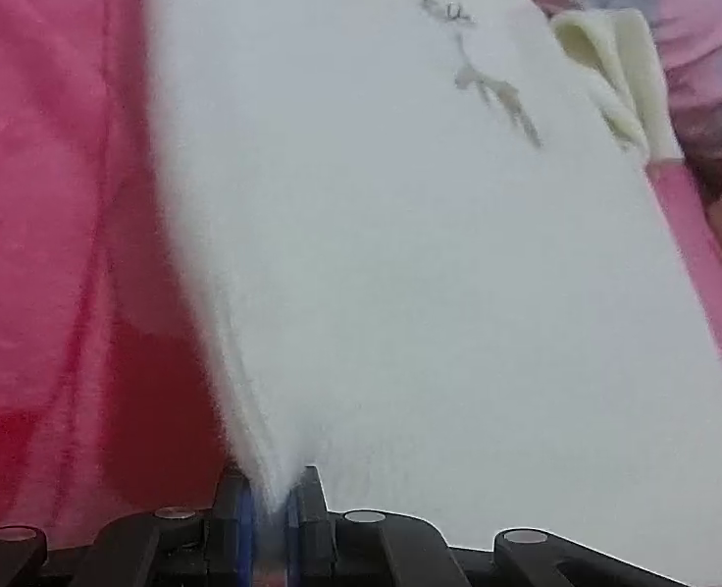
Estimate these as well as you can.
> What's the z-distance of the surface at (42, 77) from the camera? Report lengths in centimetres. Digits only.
20.3
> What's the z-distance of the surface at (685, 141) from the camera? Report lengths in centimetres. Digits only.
87.8
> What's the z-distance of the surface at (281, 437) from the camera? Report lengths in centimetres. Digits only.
16.0
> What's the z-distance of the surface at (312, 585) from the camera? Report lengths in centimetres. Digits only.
10.0
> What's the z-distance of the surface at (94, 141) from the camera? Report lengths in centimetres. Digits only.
20.6
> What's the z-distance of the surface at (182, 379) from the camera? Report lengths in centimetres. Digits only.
18.9
